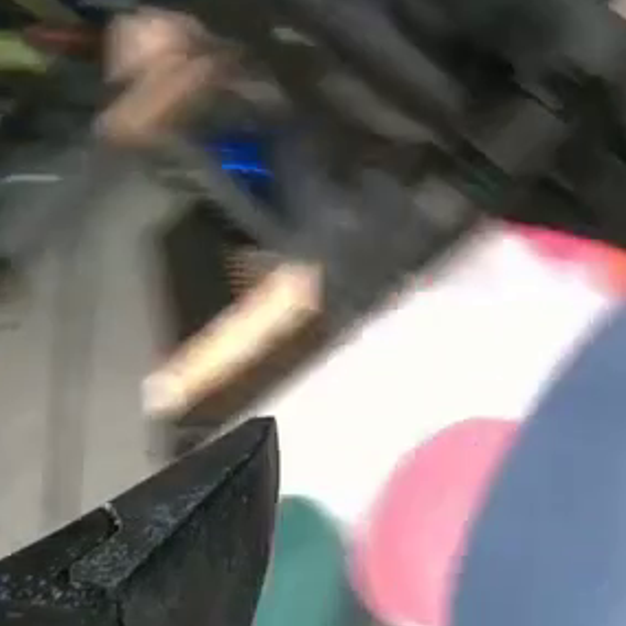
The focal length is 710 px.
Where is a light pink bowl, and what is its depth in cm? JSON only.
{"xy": [409, 541], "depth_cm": 51.8}
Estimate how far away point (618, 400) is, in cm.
24.8
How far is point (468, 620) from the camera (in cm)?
21.6
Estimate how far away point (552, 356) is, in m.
0.59
